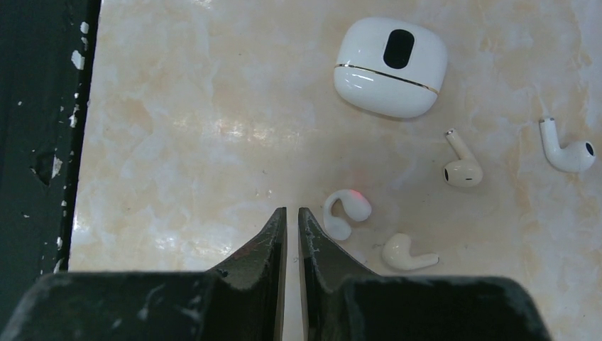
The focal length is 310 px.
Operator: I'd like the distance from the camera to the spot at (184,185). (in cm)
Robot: 18
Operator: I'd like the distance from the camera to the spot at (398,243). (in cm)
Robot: 17
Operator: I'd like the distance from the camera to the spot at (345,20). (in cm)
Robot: 17
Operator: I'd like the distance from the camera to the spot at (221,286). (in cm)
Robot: 4
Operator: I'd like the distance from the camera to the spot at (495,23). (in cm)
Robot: 16
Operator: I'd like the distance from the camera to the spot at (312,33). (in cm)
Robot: 17
